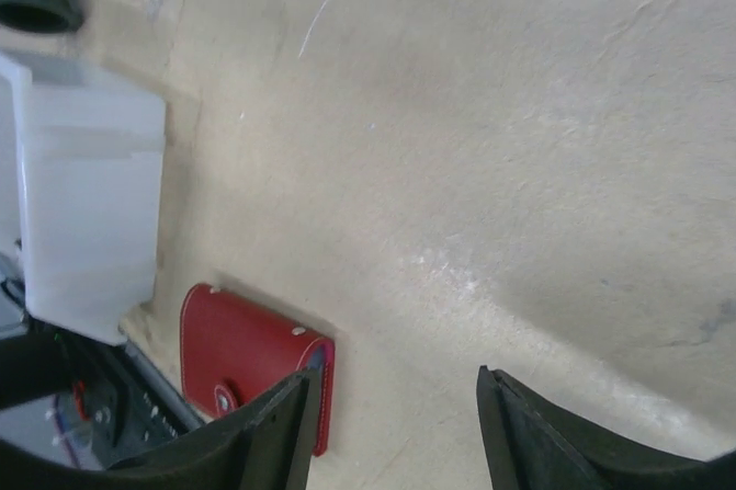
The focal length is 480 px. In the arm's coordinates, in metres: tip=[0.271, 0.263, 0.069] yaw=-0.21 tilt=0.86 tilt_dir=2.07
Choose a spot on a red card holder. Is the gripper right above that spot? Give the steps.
Red card holder: pixel (246, 348)
Where the gripper would land: (484, 343)
Offset right in the image ≈ -0.130 m
Offset up in the image ≈ -0.019 m
Image right, in the arm's axes = (cos(yaw), sin(yaw)) = (cos(-0.21), sin(-0.21)) = (0.978, -0.208)
Image up, in the arm's axes = (-sin(yaw), cos(yaw)) = (0.208, 0.978)
Move = offset right × image right + offset up × image up = -0.130 × (0.978, -0.208) + (-0.019) × (0.208, 0.978) = (-0.131, 0.008) m
New position = tip + move = (0.271, 0.263) + (-0.131, 0.008) = (0.140, 0.271) m
Distance to move = √((-0.131)² + 0.008²) = 0.131 m
Lined up (within 0.02 m)? 0.131 ≥ 0.02, so no
